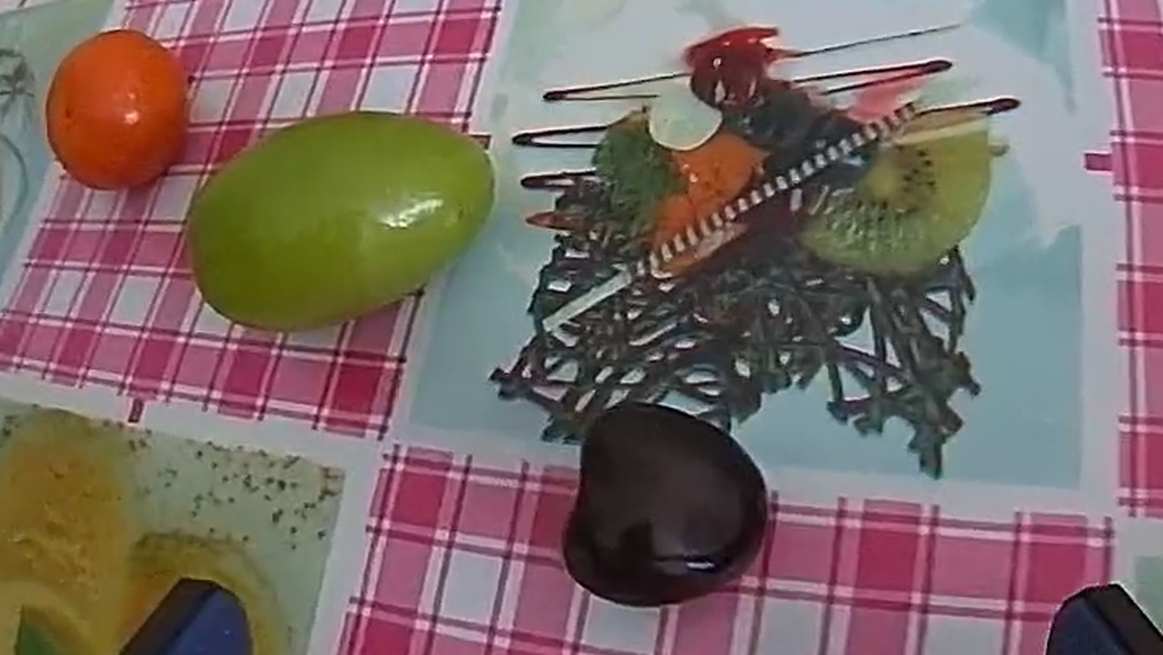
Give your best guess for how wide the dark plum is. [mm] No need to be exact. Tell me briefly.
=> Approximately 27 mm.
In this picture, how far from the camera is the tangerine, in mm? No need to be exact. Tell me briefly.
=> Roughly 188 mm.
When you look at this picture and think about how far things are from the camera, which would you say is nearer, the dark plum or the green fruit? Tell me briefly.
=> The dark plum, I think.
